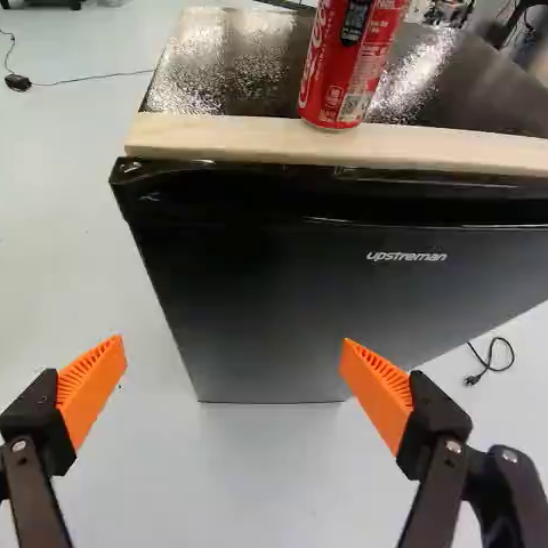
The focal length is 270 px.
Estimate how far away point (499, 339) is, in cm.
104.0
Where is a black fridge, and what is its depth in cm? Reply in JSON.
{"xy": [259, 297], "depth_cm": 31.2}
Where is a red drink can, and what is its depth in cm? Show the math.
Position in the image: (352, 67)
Edge pixels: (309, 51), (382, 68)
Span in pixels = √((382 - 309)² + (68 - 51)²) = 75 px
Actual span ≈ 5.3 cm
Depth = focal length · actual span / span in pixels = 270 · 5.3 / 75 = 19.1 cm
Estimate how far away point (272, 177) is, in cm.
20.8
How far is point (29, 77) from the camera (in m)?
1.96
